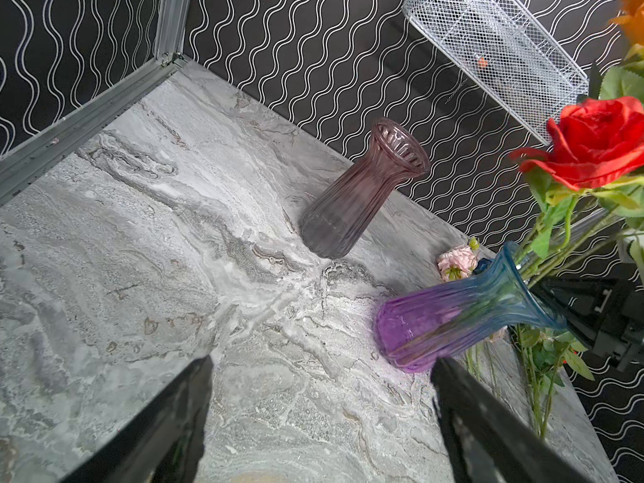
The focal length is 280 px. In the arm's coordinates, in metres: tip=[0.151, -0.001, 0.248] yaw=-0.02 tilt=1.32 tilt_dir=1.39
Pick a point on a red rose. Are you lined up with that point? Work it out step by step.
Red rose: pixel (608, 137)
Going straight down, the gripper lands at: (175, 467)
Offset right in the picture ~ 0.165 m
Offset up in the picture ~ 0.145 m
Picture right, in the arm's axes = (cos(yaw), sin(yaw)) = (cos(-0.02), sin(-0.02)) = (1.000, -0.020)
Picture up, in the arm's axes = (-sin(yaw), cos(yaw)) = (0.020, 1.000)
Move = offset right * picture right + offset up * picture up = 0.165 * (1.000, -0.020) + 0.145 * (0.020, 1.000) = (0.168, 0.142) m
Goal = tip + move = (0.151, -0.001) + (0.168, 0.142) = (0.319, 0.141) m
Length of the move = sqrt(0.168**2 + 0.142**2) = 0.220 m
Lined up (within 0.02 m)? 0.220 >= 0.02, so no
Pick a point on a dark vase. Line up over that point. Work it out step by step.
Dark vase: pixel (335, 220)
Going straight down, the gripper lands at: (175, 467)
Offset right in the picture ~ 0.115 m
Offset up in the picture ~ 0.276 m
Picture right, in the arm's axes = (cos(yaw), sin(yaw)) = (cos(-0.02), sin(-0.02)) = (1.000, -0.020)
Picture up, in the arm's axes = (-sin(yaw), cos(yaw)) = (0.020, 1.000)
Move = offset right * picture right + offset up * picture up = 0.115 * (1.000, -0.020) + 0.276 * (0.020, 1.000) = (0.121, 0.274) m
Goal = tip + move = (0.151, -0.001) + (0.121, 0.274) = (0.272, 0.273) m
Length of the move = sqrt(0.121**2 + 0.274**2) = 0.300 m
Lined up before the move (within 0.02 m)? 0.300 >= 0.02, so no
